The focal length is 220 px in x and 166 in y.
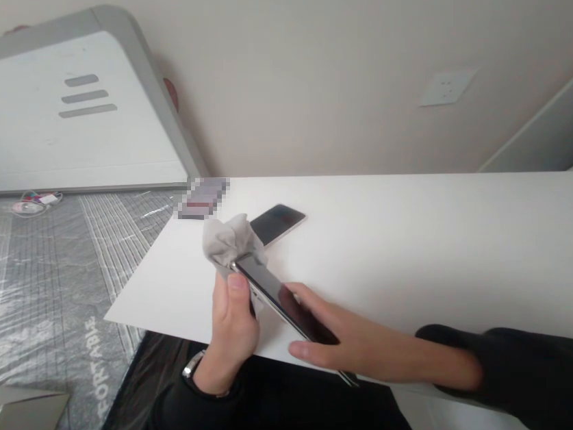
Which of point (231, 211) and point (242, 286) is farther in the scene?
point (231, 211)

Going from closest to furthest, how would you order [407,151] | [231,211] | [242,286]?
[242,286] → [231,211] → [407,151]

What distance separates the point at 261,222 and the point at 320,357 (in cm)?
27.6

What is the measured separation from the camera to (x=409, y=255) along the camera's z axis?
388mm

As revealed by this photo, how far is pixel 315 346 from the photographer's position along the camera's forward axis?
17.8cm

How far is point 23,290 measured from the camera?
0.463 metres

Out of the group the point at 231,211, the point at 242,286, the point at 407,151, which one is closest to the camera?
the point at 242,286

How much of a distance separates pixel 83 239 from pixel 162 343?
21.55 inches

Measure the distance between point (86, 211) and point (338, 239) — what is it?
0.948 metres

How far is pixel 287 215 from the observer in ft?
1.367

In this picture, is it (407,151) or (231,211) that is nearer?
(231,211)

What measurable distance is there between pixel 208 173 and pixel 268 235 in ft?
1.953

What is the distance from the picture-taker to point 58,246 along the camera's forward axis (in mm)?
591

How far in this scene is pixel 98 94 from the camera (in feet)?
1.643

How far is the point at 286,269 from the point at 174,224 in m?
0.252

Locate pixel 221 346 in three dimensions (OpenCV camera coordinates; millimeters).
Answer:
(-59, 159, 183)

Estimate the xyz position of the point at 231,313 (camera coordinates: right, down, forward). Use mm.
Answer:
(-48, 114, 179)

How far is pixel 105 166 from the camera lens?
2.310 feet

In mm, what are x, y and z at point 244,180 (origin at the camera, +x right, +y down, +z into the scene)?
(-103, -109, 519)

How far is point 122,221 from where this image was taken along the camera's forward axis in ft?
2.216

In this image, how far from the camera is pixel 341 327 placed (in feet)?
0.691

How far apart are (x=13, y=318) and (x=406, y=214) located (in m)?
0.995
